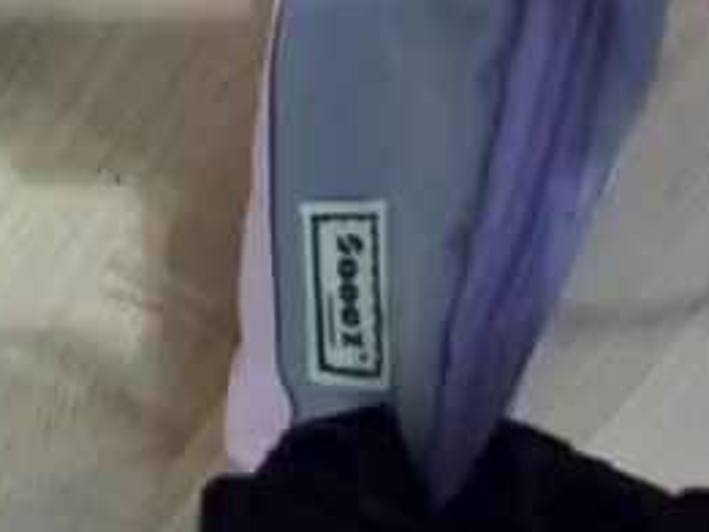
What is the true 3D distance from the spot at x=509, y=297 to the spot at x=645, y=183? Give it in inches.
4.9in
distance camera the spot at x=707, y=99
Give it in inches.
11.2in
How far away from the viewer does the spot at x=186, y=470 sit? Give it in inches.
10.1in
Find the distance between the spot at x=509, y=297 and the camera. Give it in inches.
6.8in
